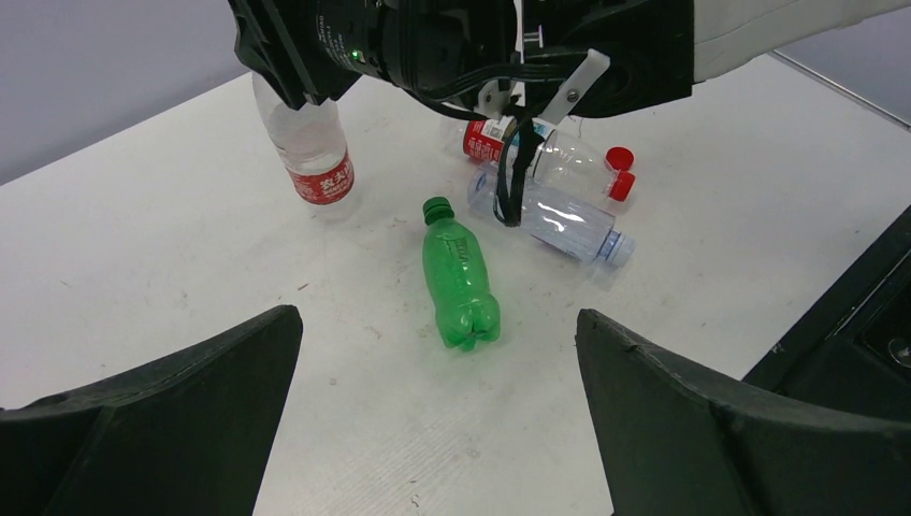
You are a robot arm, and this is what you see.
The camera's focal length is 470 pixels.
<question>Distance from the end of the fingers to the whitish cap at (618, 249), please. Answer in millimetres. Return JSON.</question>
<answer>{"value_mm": 354}</answer>
